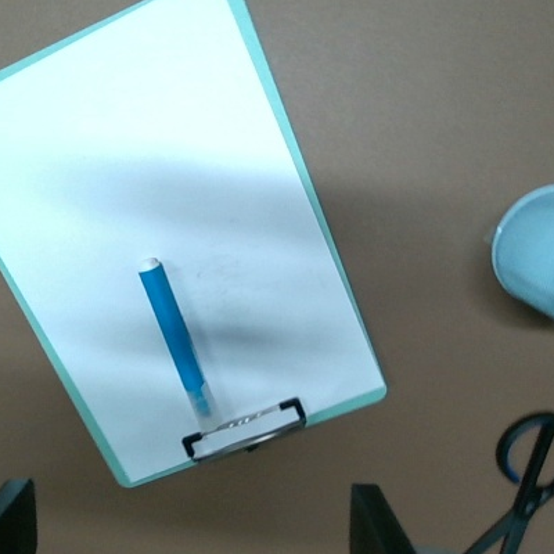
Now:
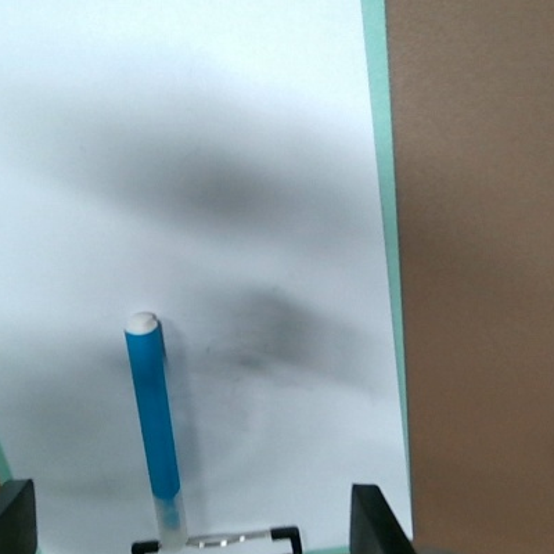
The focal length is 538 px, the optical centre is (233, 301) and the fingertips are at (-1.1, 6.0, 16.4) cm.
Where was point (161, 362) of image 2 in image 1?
[168, 289]
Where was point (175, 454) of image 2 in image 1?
[194, 356]
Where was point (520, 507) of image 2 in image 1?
[457, 345]
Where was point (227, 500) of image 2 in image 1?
[242, 387]
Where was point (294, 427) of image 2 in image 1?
[274, 319]
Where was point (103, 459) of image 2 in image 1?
[146, 374]
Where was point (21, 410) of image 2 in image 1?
[84, 349]
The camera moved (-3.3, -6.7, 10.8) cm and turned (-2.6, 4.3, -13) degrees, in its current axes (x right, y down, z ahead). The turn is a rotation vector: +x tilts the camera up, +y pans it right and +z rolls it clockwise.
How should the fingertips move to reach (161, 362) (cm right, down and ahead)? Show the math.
Match in image 1: (168, 289)
Lens distortion: small
With the camera's turn undone = (168, 289) rotated by (2.6, -4.3, 13) degrees = (134, 245)
Shift in y = 245 - 362 = -117 px
Pixels from centre = 245 - 301 = -56 px
Depth = (focal length * move down - pixels from centre * move ahead) / shift = (538 * (-6.7) - (-56) * 10.8) / (-117) = (-3604.6 - (-604.8)) / (-117) = -2999.8 / (-117) = 25.6 cm
Right of the camera = (x - centre x) * depth / focal length = (161 - 233) * 25.6 / 538 = -3.4 cm
Down from the camera = (y - centre y) * depth / focal length = (362 - 301) * 25.6 / 538 = 2.9 cm
From the fingertips = (right, down, depth) - fingertips = (-3.4, 2.9, 25.6) - (-1.1, 6.0, 16.4) = (-2.3, -3.1, 9.2) cm
Would the fingertips close on that exact spot? no
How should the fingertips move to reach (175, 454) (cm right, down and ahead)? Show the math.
Match in image 1: (194, 356)
Lens distortion: small
With the camera's turn undone = (194, 356) rotated by (2.6, -4.3, 13) degrees = (145, 317)
Shift in y = 317 - 454 = -137 px
Pixels from centre = 317 - 301 = 16 px
Depth = (focal length * move down - pixels from centre * move ahead) / shift = (538 * (-6.7) - 16 * 10.8) / (-137) = (-3604.6 - 172.8) / (-137) = -3777.4 / (-137) = 27.6 cm
Right of the camera = (x - centre x) * depth / focal length = (175 - 233) * 27.6 / 538 = -3.0 cm
Down from the camera = (y - centre y) * depth / focal length = (454 - 301) * 27.6 / 538 = 7.8 cm
From the fingertips = (right, down, depth) - fingertips = (-3.0, 7.8, 27.6) - (-1.1, 6.0, 16.4) = (-1.9, 1.8, 11.2) cm
Would the fingertips close on that exact spot? no
